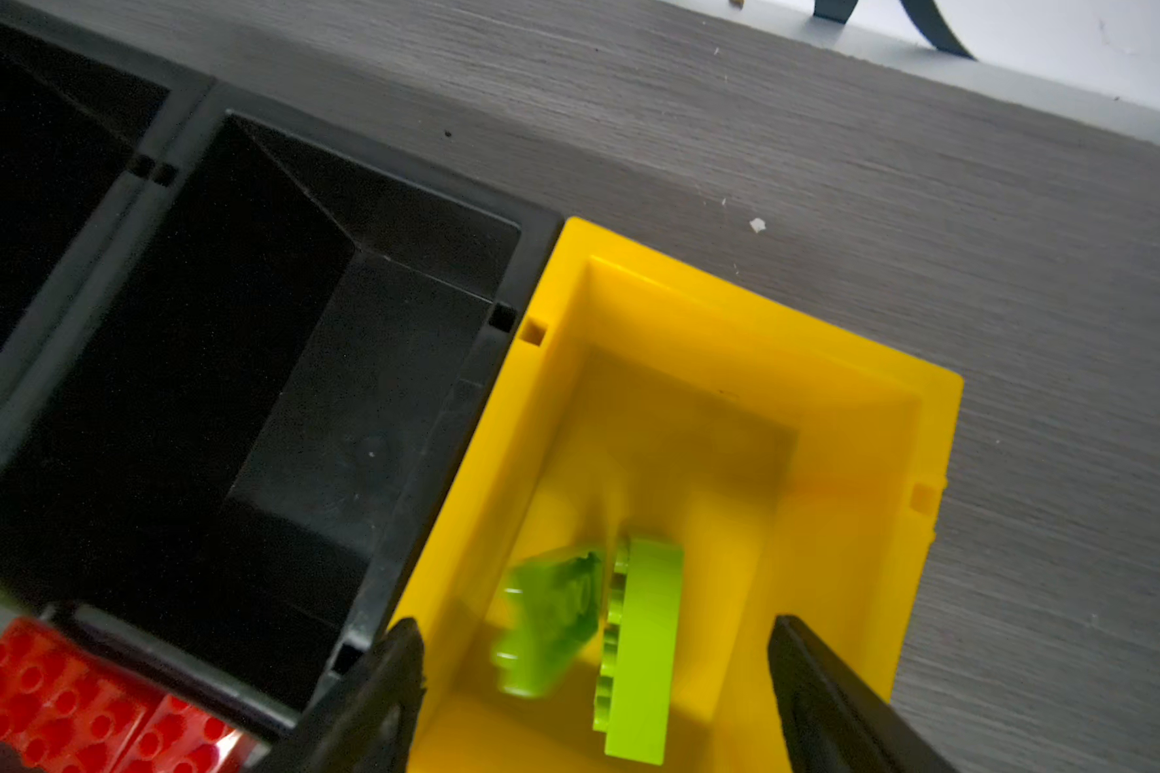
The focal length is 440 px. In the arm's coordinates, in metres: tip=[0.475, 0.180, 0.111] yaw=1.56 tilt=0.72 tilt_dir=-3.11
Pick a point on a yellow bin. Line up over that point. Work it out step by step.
Yellow bin: at (747, 307)
Going straight down, the gripper lands at: (605, 594)
Error right in the image ≈ 0.041 m
Error up in the image ≈ 0.076 m
Image right, in the arm's axes = (cos(yaw), sin(yaw)) = (cos(1.56), sin(1.56)) = (0.011, 1.000)
Image up, in the arm's axes = (-sin(yaw), cos(yaw)) = (-1.000, 0.011)
Move = error right * image right + error up * image up = 0.041 * (0.011, 1.000) + 0.076 * (-1.000, 0.011) = (-0.076, 0.042) m
Goal = tip + move = (0.475, 0.180) + (-0.076, 0.042) = (0.399, 0.222) m
Length of the move = sqrt((-0.076)^2 + 0.042^2) = 0.087 m
Lined up before the move (within 0.02 m)? 0.087 >= 0.02, so no
